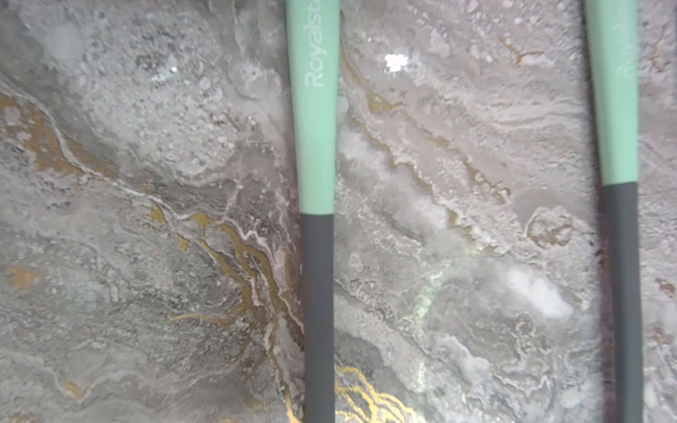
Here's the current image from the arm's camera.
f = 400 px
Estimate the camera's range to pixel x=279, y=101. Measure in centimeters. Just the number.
15.2
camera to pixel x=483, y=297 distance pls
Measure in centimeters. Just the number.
16.1
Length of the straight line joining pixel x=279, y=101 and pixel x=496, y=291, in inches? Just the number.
4.4
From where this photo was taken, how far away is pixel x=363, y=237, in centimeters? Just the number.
15.4
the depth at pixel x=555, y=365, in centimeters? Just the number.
16.4
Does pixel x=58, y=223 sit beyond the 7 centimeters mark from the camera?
yes
